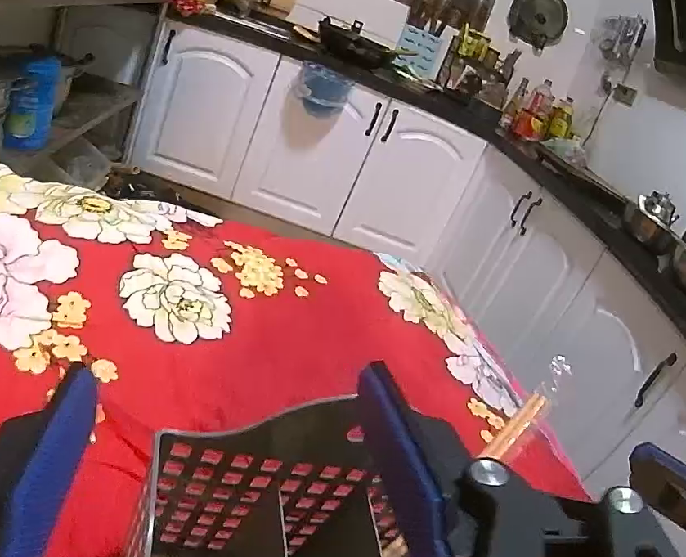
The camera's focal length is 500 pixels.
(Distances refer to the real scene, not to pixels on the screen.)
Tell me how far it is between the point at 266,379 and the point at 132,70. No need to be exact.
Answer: Roughly 152 cm.
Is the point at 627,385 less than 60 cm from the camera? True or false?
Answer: False.
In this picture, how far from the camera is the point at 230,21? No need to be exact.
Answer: Depth: 152 cm.
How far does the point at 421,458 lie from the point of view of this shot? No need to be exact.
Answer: It's 9 cm away.
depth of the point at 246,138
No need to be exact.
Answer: I'd estimate 173 cm.
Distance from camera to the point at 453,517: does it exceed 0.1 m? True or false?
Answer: False.
